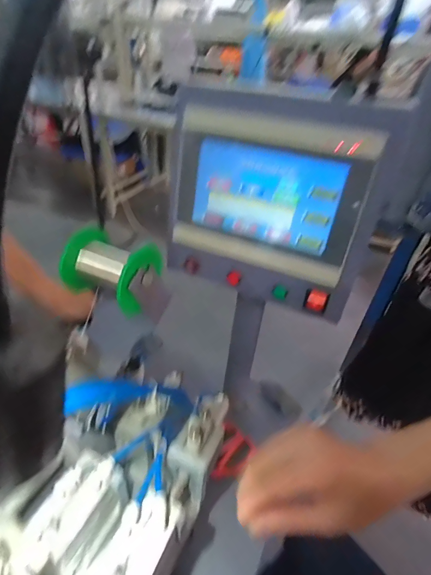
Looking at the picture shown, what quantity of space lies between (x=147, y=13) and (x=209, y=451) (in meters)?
2.66

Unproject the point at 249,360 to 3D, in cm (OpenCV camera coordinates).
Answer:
(5.4, 11.5, 52.0)

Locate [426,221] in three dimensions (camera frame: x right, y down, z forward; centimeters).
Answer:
(41.4, -13.0, 64.6)

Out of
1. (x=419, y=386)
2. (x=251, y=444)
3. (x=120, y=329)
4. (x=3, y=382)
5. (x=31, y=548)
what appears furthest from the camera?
(x=419, y=386)

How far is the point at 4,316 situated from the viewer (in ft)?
0.30

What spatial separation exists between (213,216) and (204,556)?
1.335 ft

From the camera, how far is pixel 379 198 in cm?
68.7

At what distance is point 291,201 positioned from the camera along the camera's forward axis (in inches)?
13.05

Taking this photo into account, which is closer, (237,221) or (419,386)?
(237,221)

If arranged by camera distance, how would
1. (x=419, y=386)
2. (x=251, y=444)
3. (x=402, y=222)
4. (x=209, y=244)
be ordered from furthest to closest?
(x=419, y=386)
(x=402, y=222)
(x=251, y=444)
(x=209, y=244)

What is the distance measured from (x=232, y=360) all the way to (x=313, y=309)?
7.79 inches

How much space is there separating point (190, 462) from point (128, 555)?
0.09 meters

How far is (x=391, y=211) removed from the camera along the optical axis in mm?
688

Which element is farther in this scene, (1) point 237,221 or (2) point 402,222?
(2) point 402,222

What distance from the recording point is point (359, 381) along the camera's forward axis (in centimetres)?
98.8

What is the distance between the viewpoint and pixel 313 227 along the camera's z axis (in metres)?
0.33

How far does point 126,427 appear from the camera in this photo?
0.37 m

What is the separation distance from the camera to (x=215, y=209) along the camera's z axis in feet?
1.22

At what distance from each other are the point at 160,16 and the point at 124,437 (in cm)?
257.5

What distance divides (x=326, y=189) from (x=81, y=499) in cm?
37.1

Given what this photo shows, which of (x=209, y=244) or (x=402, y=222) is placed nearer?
(x=209, y=244)

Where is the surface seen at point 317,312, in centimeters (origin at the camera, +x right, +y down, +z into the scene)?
(11.5, 2.8, 37.4)

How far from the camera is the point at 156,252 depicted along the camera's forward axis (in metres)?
0.33
